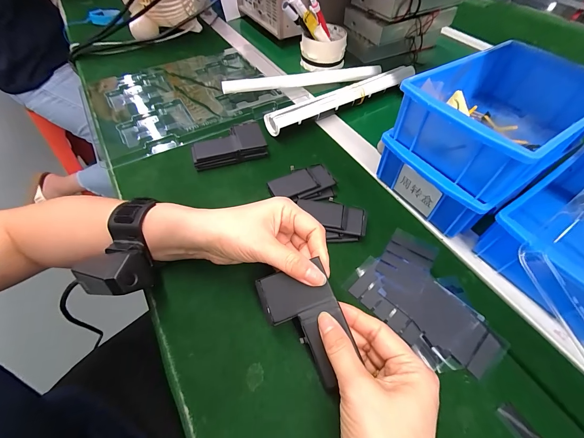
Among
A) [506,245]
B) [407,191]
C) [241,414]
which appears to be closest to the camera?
[241,414]

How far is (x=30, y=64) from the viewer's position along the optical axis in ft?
2.671

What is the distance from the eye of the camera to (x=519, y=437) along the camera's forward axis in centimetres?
20.8

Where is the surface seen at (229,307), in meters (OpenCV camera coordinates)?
(-0.059, 0.085, 0.263)

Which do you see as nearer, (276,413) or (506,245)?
(276,413)

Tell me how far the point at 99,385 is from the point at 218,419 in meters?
0.356

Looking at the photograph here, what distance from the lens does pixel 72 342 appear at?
460 mm

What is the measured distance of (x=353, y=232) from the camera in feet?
0.983

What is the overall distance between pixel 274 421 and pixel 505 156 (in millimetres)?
274

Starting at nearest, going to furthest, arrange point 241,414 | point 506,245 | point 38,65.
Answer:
point 241,414, point 506,245, point 38,65

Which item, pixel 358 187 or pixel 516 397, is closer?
pixel 516 397

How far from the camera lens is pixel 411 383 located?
0.557 feet

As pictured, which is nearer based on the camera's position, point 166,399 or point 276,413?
point 276,413

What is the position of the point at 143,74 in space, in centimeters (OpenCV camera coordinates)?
(-27.0, -26.3, 50.1)

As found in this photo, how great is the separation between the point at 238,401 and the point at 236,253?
117mm

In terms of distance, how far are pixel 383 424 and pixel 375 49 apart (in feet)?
2.021

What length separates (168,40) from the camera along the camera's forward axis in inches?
23.77

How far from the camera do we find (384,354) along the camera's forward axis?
19.4 centimetres

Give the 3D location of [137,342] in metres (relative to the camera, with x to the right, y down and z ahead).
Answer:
(-0.280, 0.224, 0.498)

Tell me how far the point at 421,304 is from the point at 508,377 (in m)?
0.084

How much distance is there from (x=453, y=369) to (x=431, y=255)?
11.0 cm

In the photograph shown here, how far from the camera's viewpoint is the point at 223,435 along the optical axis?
0.204 meters

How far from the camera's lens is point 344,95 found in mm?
435
